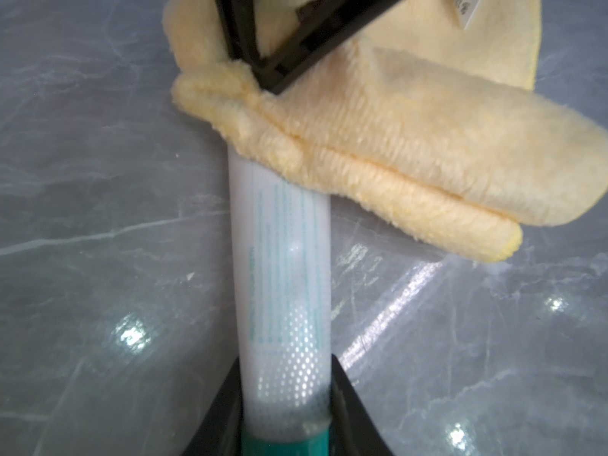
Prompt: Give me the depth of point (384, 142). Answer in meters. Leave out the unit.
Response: 0.076

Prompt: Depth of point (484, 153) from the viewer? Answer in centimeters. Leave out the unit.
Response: 7.8

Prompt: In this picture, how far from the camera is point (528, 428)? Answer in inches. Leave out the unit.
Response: 4.4

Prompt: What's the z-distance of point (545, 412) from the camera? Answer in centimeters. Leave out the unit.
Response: 11.5

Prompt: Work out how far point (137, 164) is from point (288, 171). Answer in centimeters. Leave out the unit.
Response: 6.4

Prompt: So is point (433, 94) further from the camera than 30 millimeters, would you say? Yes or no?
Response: yes

